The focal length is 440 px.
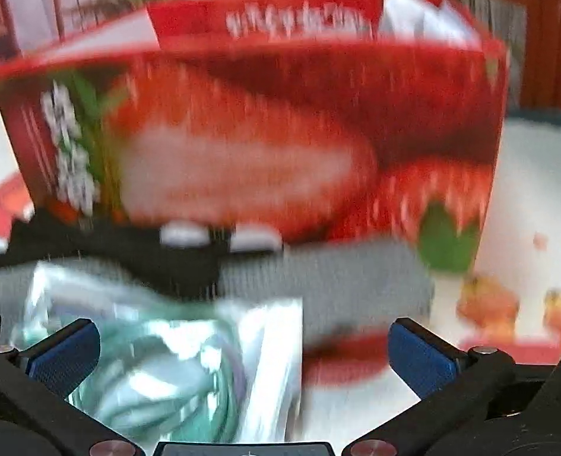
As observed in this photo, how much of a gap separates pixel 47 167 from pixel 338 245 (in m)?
0.199

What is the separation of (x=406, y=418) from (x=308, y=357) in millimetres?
136

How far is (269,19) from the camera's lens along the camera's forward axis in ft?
1.291

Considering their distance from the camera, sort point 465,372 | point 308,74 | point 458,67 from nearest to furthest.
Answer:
point 465,372 < point 458,67 < point 308,74

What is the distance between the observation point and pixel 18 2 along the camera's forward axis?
28.09 inches

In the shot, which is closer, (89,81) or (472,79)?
(472,79)

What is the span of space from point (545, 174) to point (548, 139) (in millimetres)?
82

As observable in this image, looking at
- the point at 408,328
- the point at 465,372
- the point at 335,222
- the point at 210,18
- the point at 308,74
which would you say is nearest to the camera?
the point at 465,372

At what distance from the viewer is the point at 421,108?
0.622 ft

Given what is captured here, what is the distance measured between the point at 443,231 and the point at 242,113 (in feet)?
0.396

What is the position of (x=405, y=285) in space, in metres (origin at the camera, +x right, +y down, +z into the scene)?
(0.058, 0.027, 0.199)

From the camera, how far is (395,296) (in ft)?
0.645

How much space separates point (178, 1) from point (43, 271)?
31.6 cm

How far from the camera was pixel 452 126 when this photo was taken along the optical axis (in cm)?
19.1

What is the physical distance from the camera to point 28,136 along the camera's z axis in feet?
0.852

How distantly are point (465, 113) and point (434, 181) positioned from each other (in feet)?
0.129

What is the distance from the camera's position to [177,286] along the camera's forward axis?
0.694ft

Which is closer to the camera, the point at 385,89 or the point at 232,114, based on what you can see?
the point at 385,89

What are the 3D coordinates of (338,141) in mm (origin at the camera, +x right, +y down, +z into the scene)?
(28, -42, 210)

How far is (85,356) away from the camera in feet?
0.362

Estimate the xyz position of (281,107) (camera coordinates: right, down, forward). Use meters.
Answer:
(0.001, -0.057, 0.207)

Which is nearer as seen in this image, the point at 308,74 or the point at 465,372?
the point at 465,372

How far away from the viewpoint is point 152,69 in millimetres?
210
